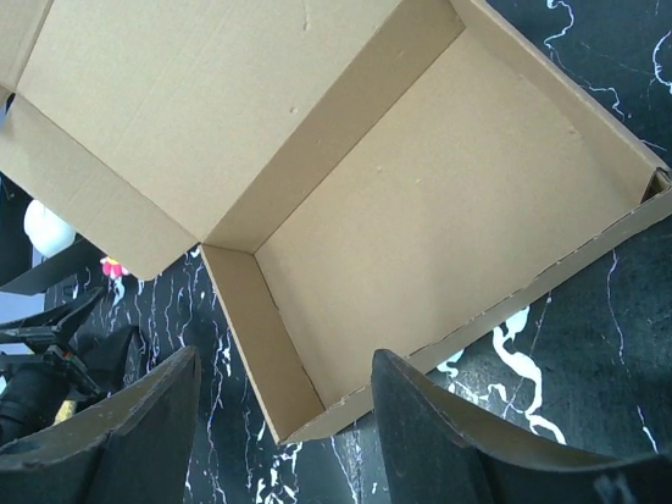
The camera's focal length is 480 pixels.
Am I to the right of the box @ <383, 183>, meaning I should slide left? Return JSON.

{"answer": false}

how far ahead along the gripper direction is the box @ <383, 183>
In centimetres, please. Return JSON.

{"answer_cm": 21.1}

